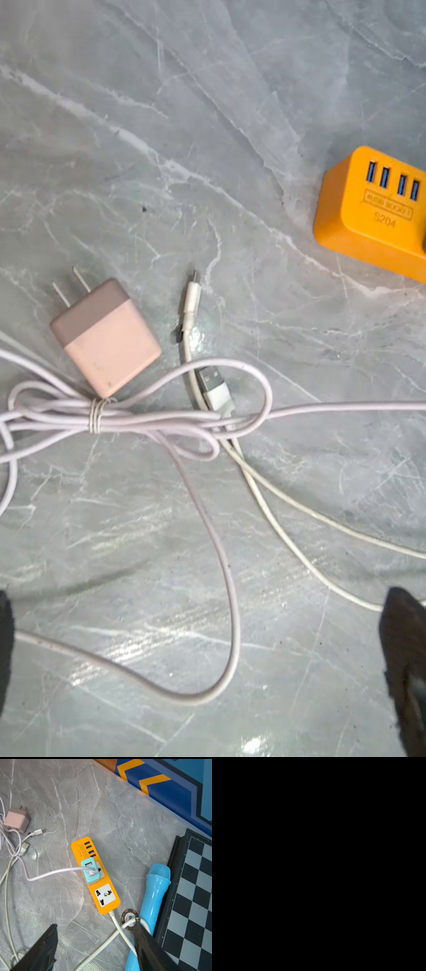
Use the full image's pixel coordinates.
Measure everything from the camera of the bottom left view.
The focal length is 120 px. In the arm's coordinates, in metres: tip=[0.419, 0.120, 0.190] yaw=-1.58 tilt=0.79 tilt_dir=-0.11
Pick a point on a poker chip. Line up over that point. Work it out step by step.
Poker chip: at (127, 916)
Going straight down, the gripper lands at: (89, 914)
Gap right in the picture ≈ 0.086 m
Gap up in the picture ≈ -0.004 m
Picture right, in the arm's axes = (cos(yaw), sin(yaw)) = (cos(-1.58), sin(-1.58)) = (-0.009, -1.000)
Picture up, in the arm's axes = (-sin(yaw), cos(yaw)) = (1.000, -0.009)
Move = gap right × picture right + gap up × picture up = 0.086 × (-0.009, -1.000) + (-0.004) × (1.000, -0.009) = (-0.005, -0.086) m
Target = tip + move = (0.419, 0.120) + (-0.005, -0.086) = (0.414, 0.034) m
Distance to move = √((-0.005)² + (-0.086)²) = 0.086 m
Lined up before the move (within 0.02 m)? 0.086 ≥ 0.02, so no
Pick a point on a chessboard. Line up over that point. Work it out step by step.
Chessboard: at (209, 891)
Going straight down, the gripper lands at: (89, 914)
Gap right in the picture ≈ 0.261 m
Gap up in the picture ≈ 0.046 m
Picture right, in the arm's axes = (cos(yaw), sin(yaw)) = (cos(-1.58), sin(-1.58)) = (-0.009, -1.000)
Picture up, in the arm's axes = (-sin(yaw), cos(yaw)) = (1.000, -0.009)
Move = gap right × picture right + gap up × picture up = 0.261 × (-0.009, -1.000) + 0.046 × (1.000, -0.009) = (0.044, -0.261) m
Target = tip + move = (0.419, 0.120) + (0.044, -0.261) = (0.463, -0.141) m
Distance to move = √(0.044² + (-0.261)²) = 0.265 m
Lined up before the move (within 0.02 m)? 0.265 ≥ 0.02, so no
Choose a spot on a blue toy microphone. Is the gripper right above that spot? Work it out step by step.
Blue toy microphone: at (155, 894)
Going straight down, the gripper lands at: (89, 914)
Gap right in the picture ≈ 0.135 m
Gap up in the picture ≈ 0.037 m
Picture right, in the arm's axes = (cos(yaw), sin(yaw)) = (cos(-1.58), sin(-1.58)) = (-0.009, -1.000)
Picture up, in the arm's axes = (-sin(yaw), cos(yaw)) = (1.000, -0.009)
Move = gap right × picture right + gap up × picture up = 0.135 × (-0.009, -1.000) + 0.037 × (1.000, -0.009) = (0.036, -0.135) m
Target = tip + move = (0.419, 0.120) + (0.036, -0.135) = (0.455, -0.015) m
Distance to move = √(0.036² + (-0.135)²) = 0.140 m
Lined up (within 0.02 m)? 0.140 ≥ 0.02, so no
